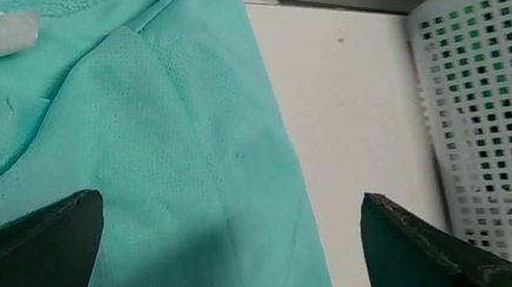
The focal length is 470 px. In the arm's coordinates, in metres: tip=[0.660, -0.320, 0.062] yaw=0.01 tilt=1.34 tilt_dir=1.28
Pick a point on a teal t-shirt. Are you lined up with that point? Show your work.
Teal t-shirt: at (183, 218)
Where the gripper would land if it went straight down: (161, 212)
Error right in the picture ≈ 0.011 m
Error up in the picture ≈ -0.001 m
Picture right, in the arm's axes = (cos(yaw), sin(yaw)) = (cos(0.01), sin(0.01)) = (1.000, 0.010)
Picture up, in the arm's axes = (-sin(yaw), cos(yaw)) = (-0.010, 1.000)
Move = error right × picture right + error up × picture up = 0.011 × (1.000, 0.010) + (-0.001) × (-0.010, 1.000) = (0.011, -0.001) m
Target = tip + move = (0.660, -0.320) + (0.011, -0.001) = (0.671, -0.321) m
Distance to move = √(0.011² + (-0.001)²) = 0.011 m
Lined up (within 0.02 m)? 0.011 < 0.02, so yes
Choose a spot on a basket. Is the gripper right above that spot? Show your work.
Basket: at (480, 123)
Where the gripper would land if it went straight down: (161, 212)
Error right in the picture ≈ 0.315 m
Error up in the picture ≈ 0.117 m
Picture right, in the arm's axes = (cos(yaw), sin(yaw)) = (cos(0.01), sin(0.01)) = (1.000, 0.010)
Picture up, in the arm's axes = (-sin(yaw), cos(yaw)) = (-0.010, 1.000)
Move = error right × picture right + error up × picture up = 0.315 × (1.000, 0.010) + 0.117 × (-0.010, 1.000) = (0.314, 0.120) m
Target = tip + move = (0.660, -0.320) + (0.314, 0.120) = (0.974, -0.200) m
Distance to move = √(0.314² + 0.120²) = 0.336 m
Lined up (within 0.02 m)? 0.336 ≥ 0.02, so no
